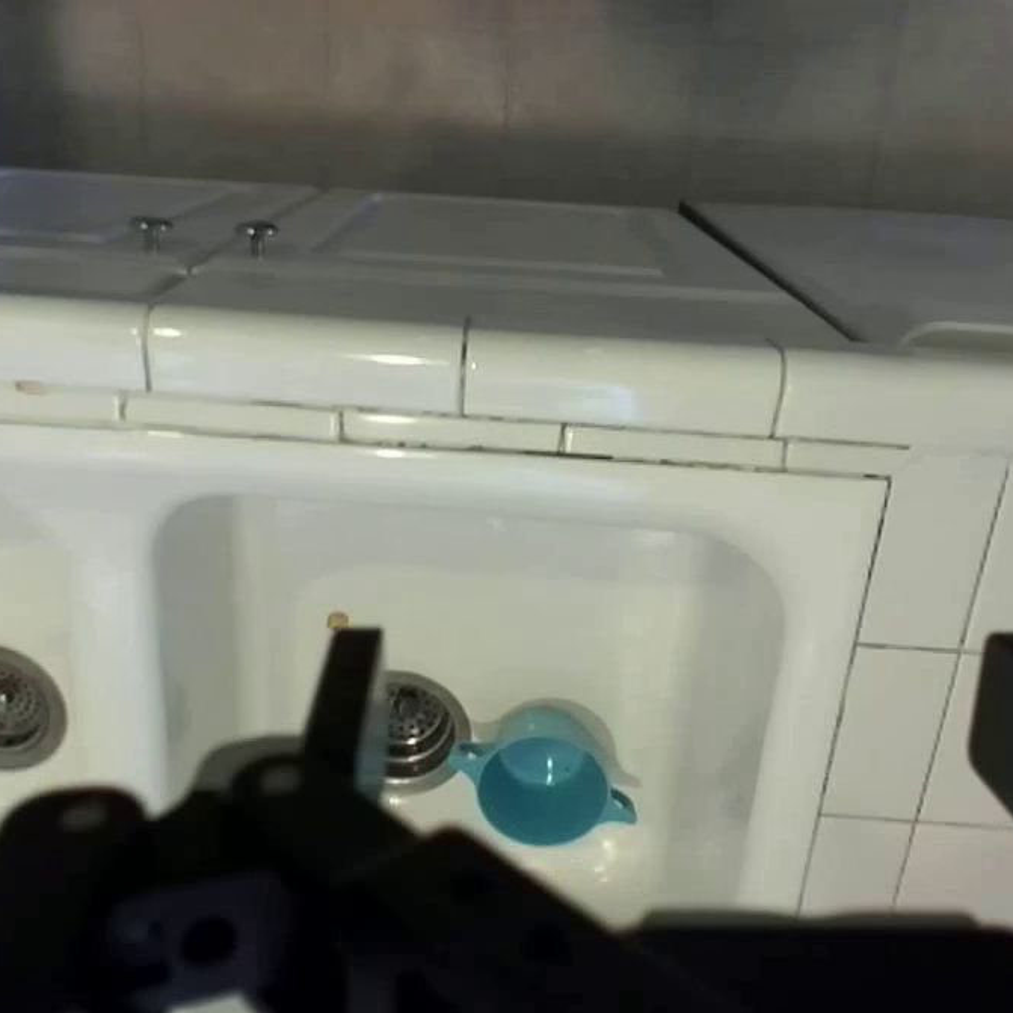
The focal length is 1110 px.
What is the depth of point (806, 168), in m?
1.144
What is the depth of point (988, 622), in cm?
58.9
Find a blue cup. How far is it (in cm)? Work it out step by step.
Pixel: (538, 772)
Opposite edges: (502, 717), (576, 838)
Span in pixels = sqrt((576 - 502)^2 + (838 - 717)^2) = 142 px
Actual span ≈ 10.4 cm
Depth = focal length * actual span / span in pixels = 1110 * 10.4 / 142 = 81.3 cm
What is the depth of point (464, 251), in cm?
81.6
